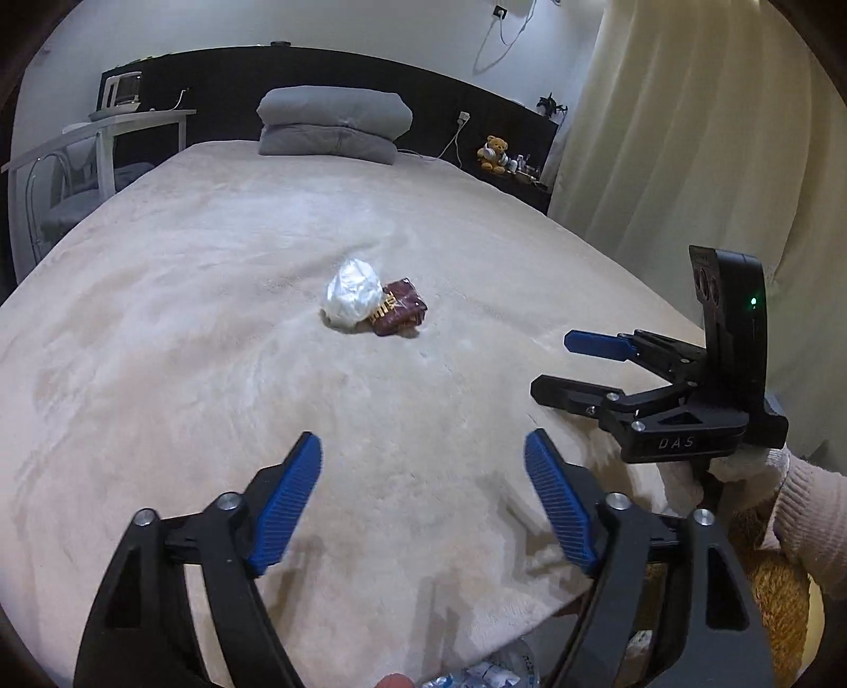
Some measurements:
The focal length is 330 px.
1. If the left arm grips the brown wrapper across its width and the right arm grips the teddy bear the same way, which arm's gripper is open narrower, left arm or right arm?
Left arm
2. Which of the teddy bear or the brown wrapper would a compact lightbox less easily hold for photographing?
The teddy bear
